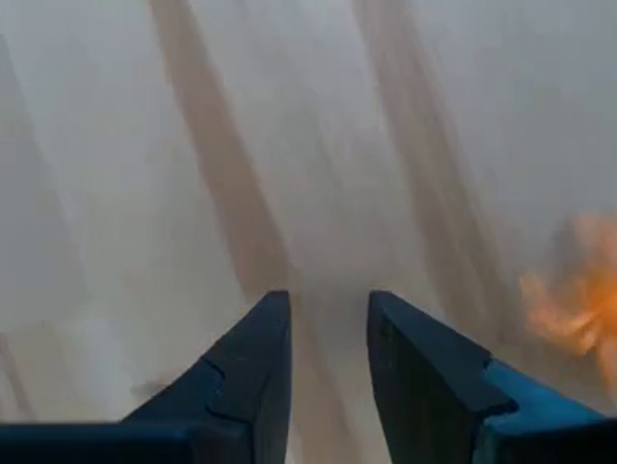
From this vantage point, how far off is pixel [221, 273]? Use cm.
12.7 cm
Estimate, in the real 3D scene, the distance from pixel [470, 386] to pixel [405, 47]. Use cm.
6.5 cm
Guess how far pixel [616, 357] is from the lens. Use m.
0.103 m
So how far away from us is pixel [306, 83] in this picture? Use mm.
110 mm
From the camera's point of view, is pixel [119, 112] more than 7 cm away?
yes
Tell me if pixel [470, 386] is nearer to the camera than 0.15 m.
yes
